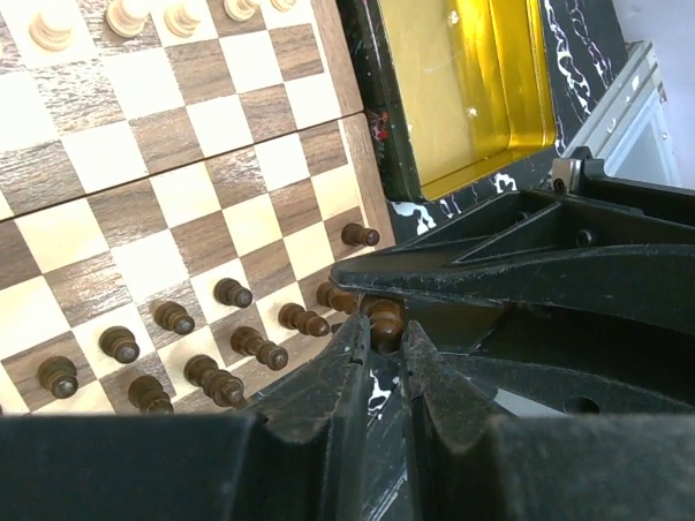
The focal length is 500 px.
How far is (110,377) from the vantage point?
26.6 centimetres

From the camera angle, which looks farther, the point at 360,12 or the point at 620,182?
the point at 360,12

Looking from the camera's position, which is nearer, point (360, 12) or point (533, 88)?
point (360, 12)

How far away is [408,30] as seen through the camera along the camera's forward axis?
0.377m

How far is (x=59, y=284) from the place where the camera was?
0.816ft

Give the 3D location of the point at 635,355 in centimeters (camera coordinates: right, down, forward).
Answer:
(8.7, 2.9, 14.2)

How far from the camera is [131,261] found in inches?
10.46

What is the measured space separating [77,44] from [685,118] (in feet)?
2.301

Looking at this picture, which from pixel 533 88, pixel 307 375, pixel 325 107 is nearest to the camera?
pixel 307 375

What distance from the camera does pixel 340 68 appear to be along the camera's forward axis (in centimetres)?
32.2

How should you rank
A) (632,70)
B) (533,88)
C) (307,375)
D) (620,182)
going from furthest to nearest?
1. (632,70)
2. (533,88)
3. (620,182)
4. (307,375)

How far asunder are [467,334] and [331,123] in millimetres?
203

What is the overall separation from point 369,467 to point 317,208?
227mm

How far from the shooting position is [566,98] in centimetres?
51.3

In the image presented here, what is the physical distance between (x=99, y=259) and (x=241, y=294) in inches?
2.77

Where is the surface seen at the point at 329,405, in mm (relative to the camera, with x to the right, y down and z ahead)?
(-3, 24, 82)

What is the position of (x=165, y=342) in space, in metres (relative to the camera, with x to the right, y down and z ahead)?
(-0.099, 0.045, 0.281)

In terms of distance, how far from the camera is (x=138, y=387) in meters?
0.270

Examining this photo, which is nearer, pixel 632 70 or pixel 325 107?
pixel 325 107

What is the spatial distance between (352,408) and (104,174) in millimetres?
215

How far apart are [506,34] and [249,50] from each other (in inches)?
9.75

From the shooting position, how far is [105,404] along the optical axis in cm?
26.7

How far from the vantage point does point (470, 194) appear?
1.444ft
